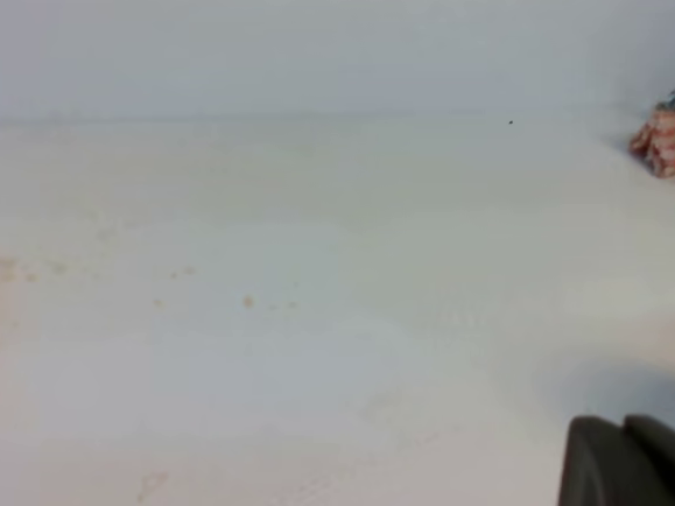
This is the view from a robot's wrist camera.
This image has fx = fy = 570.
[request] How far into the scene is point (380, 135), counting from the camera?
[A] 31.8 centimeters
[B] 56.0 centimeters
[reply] B
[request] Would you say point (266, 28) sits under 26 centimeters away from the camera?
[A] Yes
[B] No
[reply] B
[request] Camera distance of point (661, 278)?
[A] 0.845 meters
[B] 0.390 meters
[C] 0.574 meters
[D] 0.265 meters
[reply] B
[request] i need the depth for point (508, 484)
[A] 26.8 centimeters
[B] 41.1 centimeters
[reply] A
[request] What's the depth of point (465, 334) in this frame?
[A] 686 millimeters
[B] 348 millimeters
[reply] B
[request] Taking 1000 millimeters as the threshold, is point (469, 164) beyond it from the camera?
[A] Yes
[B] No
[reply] B
